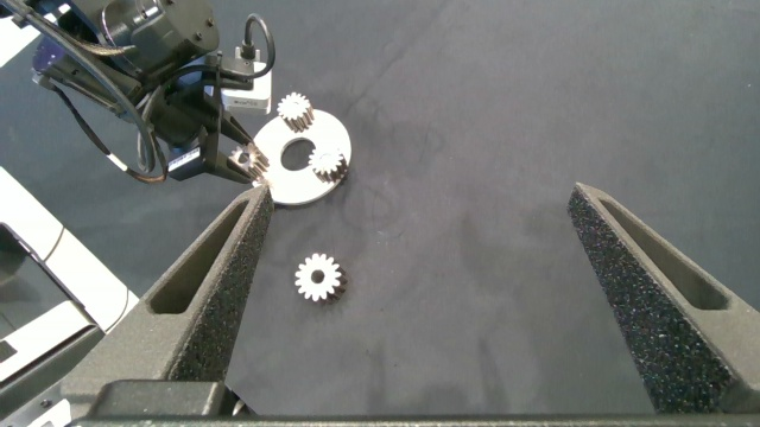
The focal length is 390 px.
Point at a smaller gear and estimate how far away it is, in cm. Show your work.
Location: (293, 107)
Edge pixels: (283, 98), (310, 125)
Span in pixels = sqrt((310 - 283)**2 + (125 - 98)**2) = 38 px
Physical span ~ 4.8 cm
Depth = focal length * physical span / span in pixels = 390 * 4.8 / 38 = 49.3 cm
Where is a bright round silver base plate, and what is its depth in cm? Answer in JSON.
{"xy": [297, 187], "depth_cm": 47.6}
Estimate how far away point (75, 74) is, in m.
0.275
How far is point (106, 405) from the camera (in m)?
0.060
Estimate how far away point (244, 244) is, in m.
0.100
